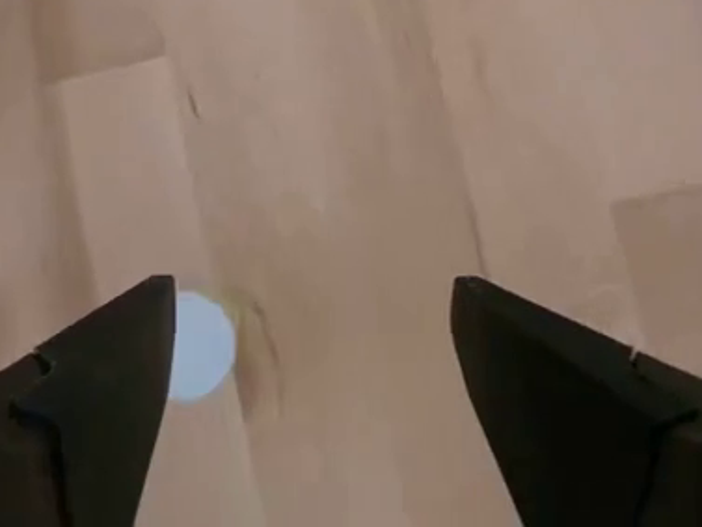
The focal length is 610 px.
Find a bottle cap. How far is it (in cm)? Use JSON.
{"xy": [200, 345], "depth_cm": 15.1}
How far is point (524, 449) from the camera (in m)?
0.084
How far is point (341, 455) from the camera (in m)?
0.206
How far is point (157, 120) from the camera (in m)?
0.216
